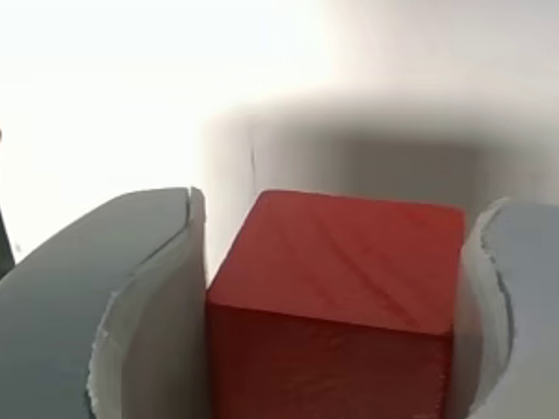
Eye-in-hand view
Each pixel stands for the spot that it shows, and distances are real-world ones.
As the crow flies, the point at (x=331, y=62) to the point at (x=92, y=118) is 3.0 inches.
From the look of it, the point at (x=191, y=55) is 8.4 inches from the camera.
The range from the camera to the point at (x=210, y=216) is 9.4 inches.
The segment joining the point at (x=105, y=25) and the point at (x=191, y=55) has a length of 1.0 inches.
